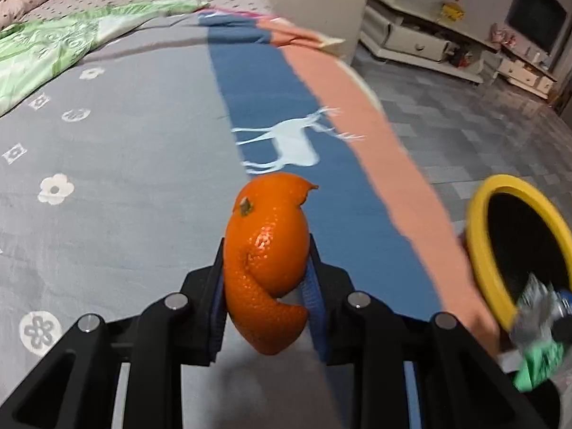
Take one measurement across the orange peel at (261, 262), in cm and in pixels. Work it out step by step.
Physical size: about 2.7 cm
Edge pixels: (223, 260), (307, 266)
Apparent size = sqrt((307 - 223)^2 + (266 - 260)^2) = 84 px
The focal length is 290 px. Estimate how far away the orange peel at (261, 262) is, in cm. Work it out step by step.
Depth = focal length * physical size / apparent size = 290 * 2.7 / 84 = 9.3 cm
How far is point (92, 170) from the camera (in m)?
0.294
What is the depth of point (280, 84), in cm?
43.1
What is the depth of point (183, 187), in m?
0.295
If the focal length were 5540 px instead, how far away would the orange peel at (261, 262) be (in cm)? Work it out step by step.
Depth = focal length * physical size / apparent size = 5540 * 2.7 / 84 = 178.1 cm
